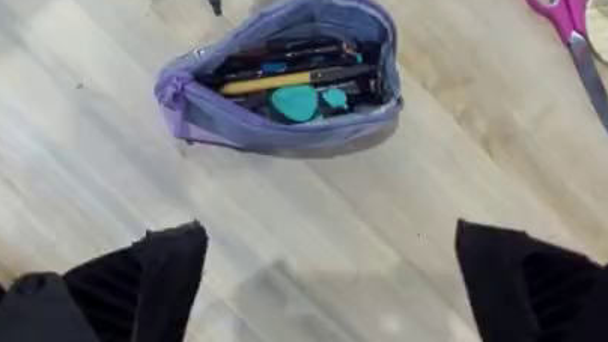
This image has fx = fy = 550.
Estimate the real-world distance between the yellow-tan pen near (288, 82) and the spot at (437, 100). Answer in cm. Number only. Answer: 15.4
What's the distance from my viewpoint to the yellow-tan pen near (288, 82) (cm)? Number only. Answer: 50.1
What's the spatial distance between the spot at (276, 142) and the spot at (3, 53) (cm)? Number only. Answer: 26.4
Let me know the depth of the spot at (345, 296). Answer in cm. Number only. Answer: 52.0
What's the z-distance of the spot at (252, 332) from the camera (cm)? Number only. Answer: 51.1
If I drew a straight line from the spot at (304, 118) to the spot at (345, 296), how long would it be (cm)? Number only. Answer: 17.3
